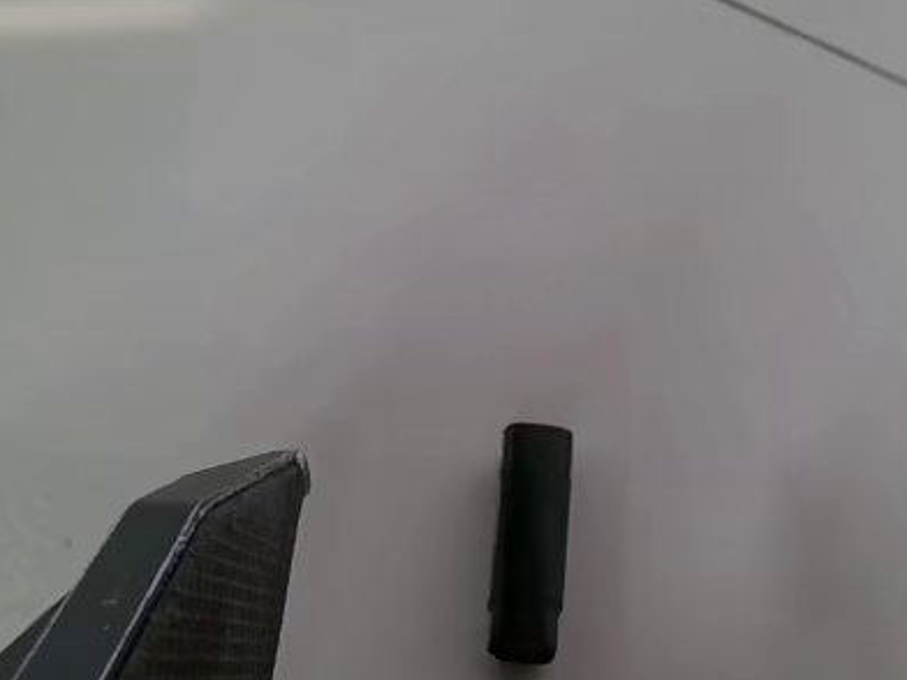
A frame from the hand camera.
How long is the cap @ [531, 542] physically in metres? Use a full sentence. Measured end to end, the cap @ [531, 542] is approximately 0.034 metres.
